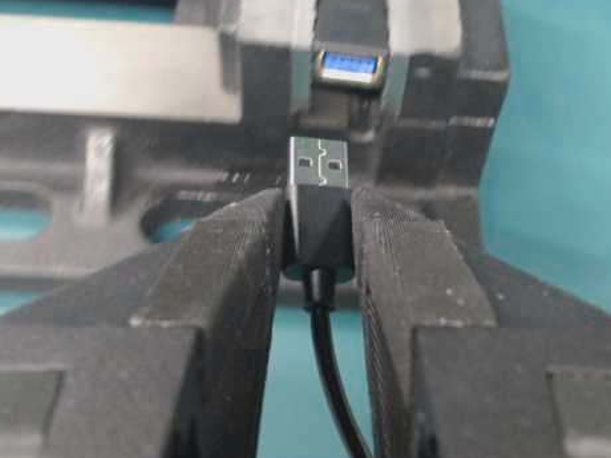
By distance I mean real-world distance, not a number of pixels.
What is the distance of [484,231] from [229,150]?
0.072 m

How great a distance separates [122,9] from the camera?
0.277m

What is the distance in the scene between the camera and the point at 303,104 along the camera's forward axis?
0.209m

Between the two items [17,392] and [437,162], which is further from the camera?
[437,162]

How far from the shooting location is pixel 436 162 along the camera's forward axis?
22.4cm

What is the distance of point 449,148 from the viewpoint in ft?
0.723

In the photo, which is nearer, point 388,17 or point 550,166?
point 388,17

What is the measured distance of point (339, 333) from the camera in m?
0.212

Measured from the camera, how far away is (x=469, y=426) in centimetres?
7.3

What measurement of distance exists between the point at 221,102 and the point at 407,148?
0.159 ft

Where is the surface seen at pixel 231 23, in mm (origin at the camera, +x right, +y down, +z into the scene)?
(-17, -49, 204)

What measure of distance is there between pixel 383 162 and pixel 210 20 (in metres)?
0.060

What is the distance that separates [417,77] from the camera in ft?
0.659

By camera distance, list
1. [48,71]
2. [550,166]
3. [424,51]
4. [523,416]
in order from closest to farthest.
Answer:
[523,416]
[424,51]
[48,71]
[550,166]

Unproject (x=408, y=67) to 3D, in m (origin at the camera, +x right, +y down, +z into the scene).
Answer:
(0.024, -0.037, 0.198)

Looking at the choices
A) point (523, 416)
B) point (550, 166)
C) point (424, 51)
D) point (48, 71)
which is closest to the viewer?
point (523, 416)

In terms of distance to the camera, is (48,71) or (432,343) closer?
(432,343)

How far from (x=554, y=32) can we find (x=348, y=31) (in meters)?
0.124

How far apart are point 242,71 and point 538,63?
125 millimetres

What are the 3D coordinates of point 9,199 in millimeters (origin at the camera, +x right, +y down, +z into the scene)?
(-78, -8, 229)

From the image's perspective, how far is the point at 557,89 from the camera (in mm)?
275

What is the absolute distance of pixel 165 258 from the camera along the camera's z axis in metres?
0.110

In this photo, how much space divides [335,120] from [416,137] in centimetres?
2.1
